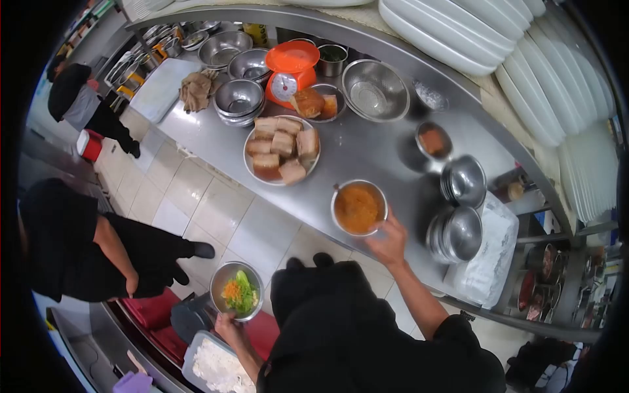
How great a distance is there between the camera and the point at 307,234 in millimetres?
1240

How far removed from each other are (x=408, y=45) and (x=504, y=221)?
0.736 meters

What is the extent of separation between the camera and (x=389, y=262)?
0.386 metres

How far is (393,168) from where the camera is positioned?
2.012 ft

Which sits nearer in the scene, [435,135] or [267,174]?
[267,174]

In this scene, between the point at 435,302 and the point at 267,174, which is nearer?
the point at 435,302

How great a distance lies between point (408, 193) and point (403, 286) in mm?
321

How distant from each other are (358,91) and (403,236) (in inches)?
19.18

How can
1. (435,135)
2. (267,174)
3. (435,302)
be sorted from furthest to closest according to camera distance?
(435,135), (267,174), (435,302)

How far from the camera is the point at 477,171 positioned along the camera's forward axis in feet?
1.633

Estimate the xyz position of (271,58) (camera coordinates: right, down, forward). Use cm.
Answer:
(-16.1, -40.4, 47.9)

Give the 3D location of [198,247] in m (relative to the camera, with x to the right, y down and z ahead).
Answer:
(-0.920, 0.376, 1.214)

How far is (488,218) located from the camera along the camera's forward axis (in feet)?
1.863

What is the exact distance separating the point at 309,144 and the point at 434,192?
1.513 ft

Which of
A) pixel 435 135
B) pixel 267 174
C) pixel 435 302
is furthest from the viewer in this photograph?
pixel 435 135

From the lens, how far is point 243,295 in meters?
0.436

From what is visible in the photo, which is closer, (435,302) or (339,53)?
(435,302)

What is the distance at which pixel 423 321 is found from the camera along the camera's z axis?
32.3 cm

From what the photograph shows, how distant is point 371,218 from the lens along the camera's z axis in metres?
0.464

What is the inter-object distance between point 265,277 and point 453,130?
1.378 metres

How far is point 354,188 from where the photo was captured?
49.5 centimetres

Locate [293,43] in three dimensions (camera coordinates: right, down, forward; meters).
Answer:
(-0.108, -0.502, 0.518)

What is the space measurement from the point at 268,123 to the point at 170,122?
51.2 centimetres
